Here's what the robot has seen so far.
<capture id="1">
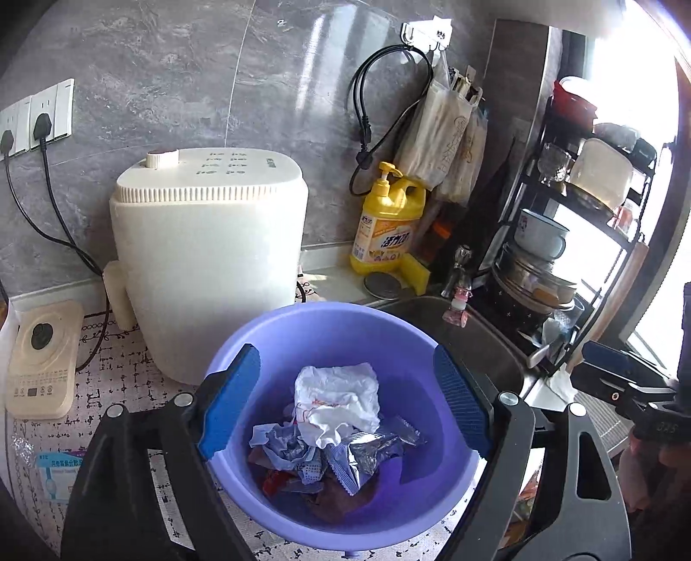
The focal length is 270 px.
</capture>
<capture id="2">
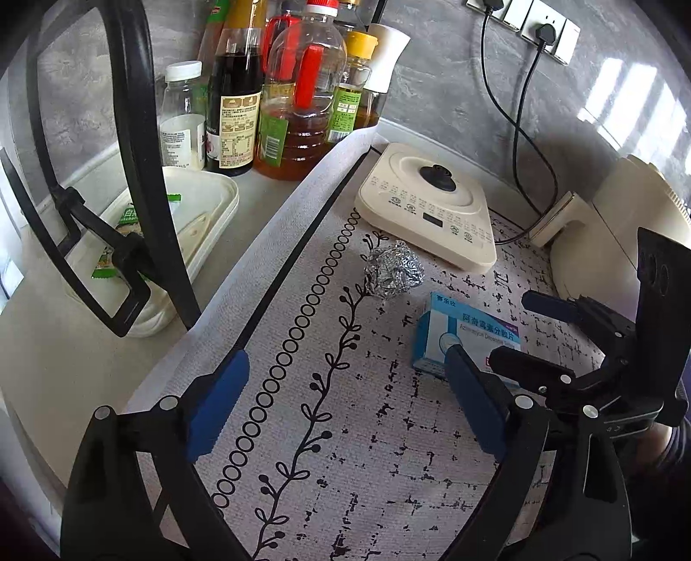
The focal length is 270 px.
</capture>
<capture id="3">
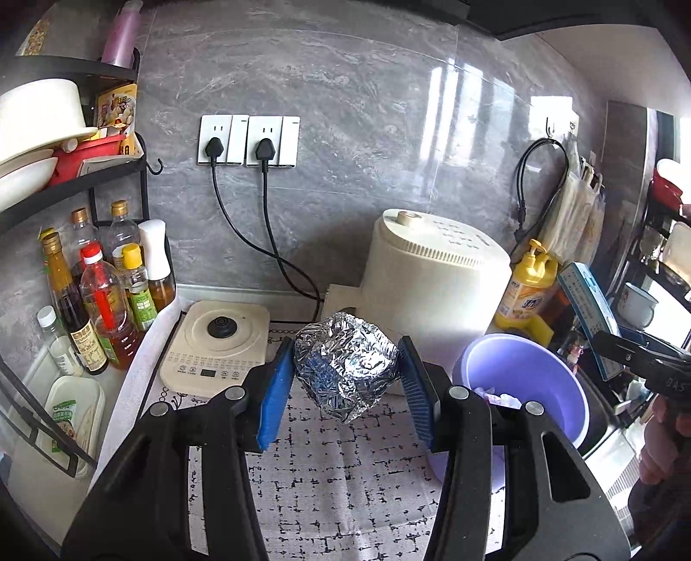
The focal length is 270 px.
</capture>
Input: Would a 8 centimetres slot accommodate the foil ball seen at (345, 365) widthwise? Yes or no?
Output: yes
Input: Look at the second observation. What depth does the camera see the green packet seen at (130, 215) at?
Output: ~16.1 centimetres
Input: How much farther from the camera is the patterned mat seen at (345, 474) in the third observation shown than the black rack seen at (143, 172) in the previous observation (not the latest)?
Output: 21.3 centimetres
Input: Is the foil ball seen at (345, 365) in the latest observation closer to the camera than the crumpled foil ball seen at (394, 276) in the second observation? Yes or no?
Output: yes
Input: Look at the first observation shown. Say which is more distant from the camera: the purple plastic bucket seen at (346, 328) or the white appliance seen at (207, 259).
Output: the purple plastic bucket
